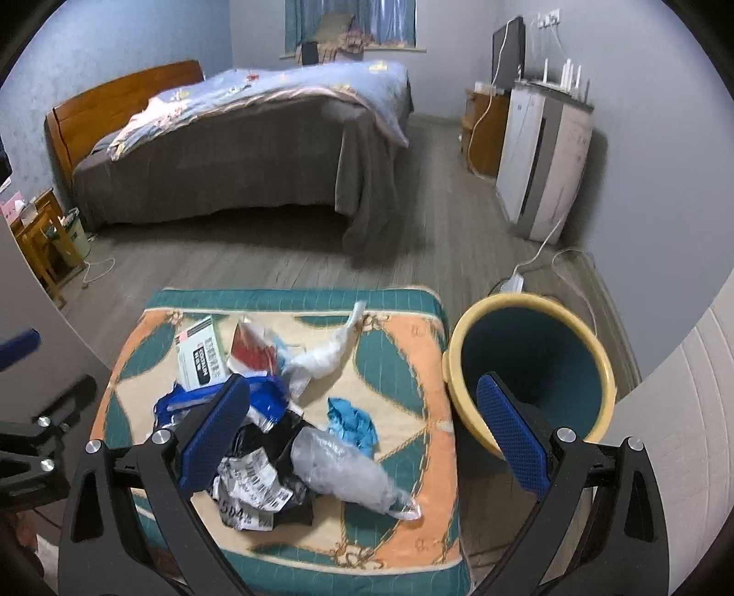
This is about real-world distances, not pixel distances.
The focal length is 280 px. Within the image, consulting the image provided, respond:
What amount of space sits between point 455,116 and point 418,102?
42.4 centimetres

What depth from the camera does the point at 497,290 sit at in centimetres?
75.7

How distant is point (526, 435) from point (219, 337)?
398 mm

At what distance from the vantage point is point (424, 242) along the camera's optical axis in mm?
926

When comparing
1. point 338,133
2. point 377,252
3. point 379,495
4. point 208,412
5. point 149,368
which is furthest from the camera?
point 377,252

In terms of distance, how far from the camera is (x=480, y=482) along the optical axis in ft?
1.355

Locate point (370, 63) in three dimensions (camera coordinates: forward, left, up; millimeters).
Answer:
(1387, -48, 1573)

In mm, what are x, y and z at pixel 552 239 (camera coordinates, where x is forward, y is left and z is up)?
(922, -750, 243)

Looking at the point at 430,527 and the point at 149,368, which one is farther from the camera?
the point at 149,368

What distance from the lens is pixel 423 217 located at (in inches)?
41.02

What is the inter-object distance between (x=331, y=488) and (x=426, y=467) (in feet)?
0.348

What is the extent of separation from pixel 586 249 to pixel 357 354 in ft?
3.135

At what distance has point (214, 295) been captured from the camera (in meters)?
0.426

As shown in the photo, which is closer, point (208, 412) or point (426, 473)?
point (208, 412)

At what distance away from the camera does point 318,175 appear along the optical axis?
75.1 cm

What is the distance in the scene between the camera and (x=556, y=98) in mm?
564

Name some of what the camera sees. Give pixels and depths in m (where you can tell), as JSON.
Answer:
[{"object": "bed", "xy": [239, 151], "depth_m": 0.756}, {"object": "cushion", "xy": [404, 367], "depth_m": 0.335}, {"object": "power strip", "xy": [514, 280], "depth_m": 0.693}, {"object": "yellow-rimmed bin", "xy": [532, 372], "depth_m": 0.430}, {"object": "white appliance", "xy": [542, 161], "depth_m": 0.736}, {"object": "clear bag", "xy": [340, 472]}]

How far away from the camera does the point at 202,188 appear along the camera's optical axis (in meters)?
0.867
